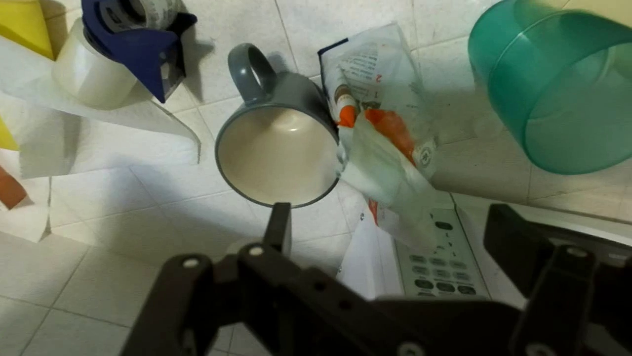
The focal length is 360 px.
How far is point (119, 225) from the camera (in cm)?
46.9
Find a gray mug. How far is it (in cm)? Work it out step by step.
Pixel: (279, 148)
Endpoints: (271, 206), (291, 72)
Size in the image = √((291 − 271)² + (206 − 72)²) = 135 px
Real size ≈ 12.0 cm
Depth = focal length × real size ÷ size in the image = 360 × 12.0 ÷ 135 = 32.0 cm
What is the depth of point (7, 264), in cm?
43.3
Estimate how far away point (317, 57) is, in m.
0.33
